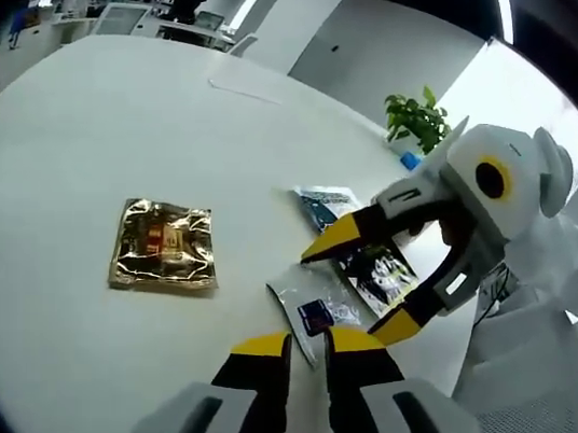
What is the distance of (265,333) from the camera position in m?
0.120

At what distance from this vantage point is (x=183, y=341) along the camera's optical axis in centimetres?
9.4

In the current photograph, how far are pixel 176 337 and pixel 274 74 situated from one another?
0.941 meters

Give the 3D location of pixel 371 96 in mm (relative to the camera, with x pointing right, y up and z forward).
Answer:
(1013, 1534, 2475)

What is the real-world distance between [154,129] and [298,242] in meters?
0.185

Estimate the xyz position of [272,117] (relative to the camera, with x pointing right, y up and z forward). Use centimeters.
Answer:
(-3.1, 17.4, 37.8)

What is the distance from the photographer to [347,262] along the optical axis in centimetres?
19.6

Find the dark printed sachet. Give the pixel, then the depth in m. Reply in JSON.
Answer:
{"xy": [379, 275], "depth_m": 0.208}

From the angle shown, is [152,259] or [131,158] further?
[131,158]

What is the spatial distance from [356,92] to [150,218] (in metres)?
3.129

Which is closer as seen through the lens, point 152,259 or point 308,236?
point 152,259

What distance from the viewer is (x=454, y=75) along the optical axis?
170.0 centimetres

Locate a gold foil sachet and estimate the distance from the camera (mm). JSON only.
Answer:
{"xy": [164, 246], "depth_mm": 123}

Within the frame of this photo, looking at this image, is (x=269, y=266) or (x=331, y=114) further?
(x=331, y=114)

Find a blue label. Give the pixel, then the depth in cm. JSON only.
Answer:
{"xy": [315, 306], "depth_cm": 14.8}

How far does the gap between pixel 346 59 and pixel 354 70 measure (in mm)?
245

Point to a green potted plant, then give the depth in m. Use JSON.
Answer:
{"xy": [420, 129], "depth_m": 0.827}

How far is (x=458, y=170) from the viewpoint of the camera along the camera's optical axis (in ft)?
0.389

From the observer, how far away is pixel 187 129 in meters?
0.224

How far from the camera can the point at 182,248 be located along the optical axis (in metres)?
0.129

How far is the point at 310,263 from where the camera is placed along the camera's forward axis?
17.8 cm
